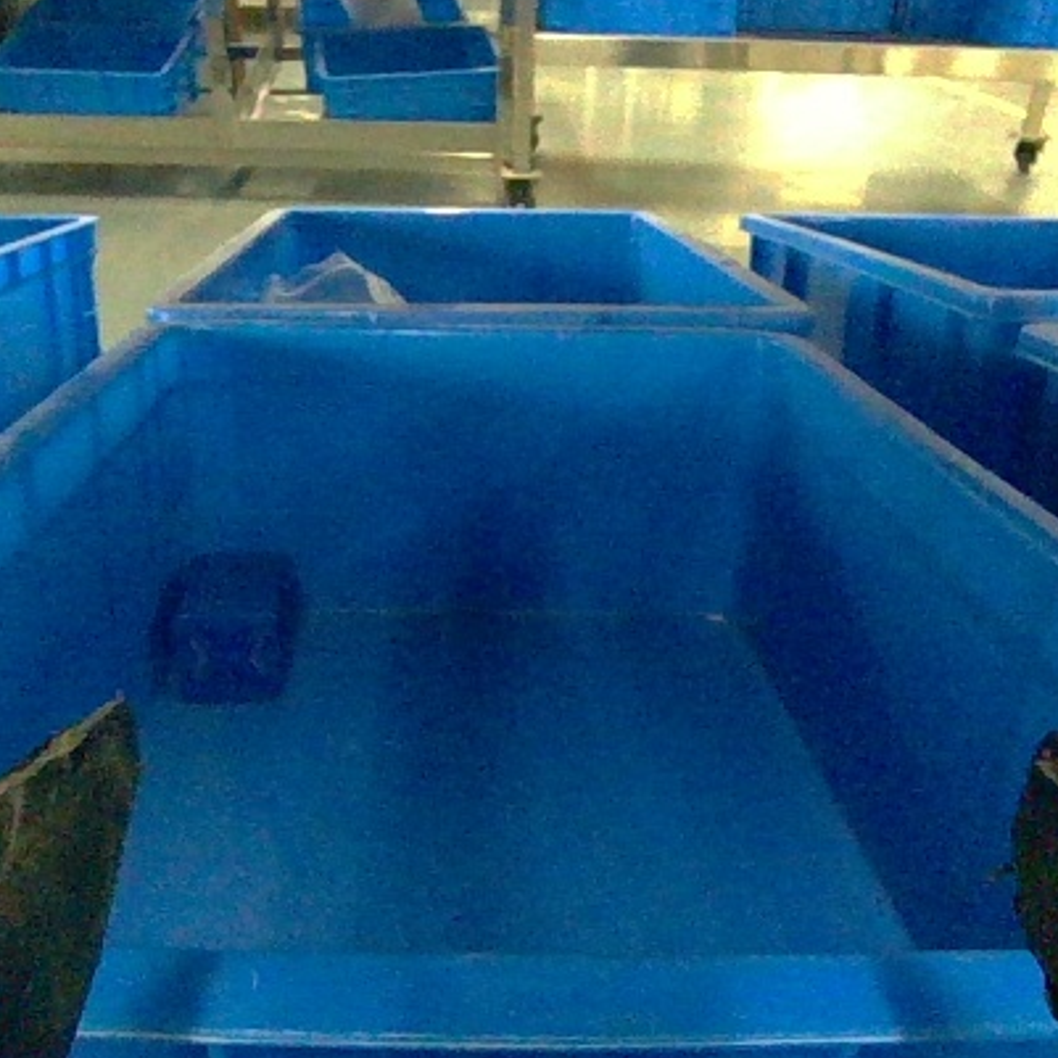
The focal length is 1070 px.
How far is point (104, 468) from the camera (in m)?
0.42
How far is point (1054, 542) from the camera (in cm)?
28.5
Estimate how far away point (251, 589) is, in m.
0.50
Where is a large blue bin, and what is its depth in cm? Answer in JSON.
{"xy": [571, 257], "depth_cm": 97.1}
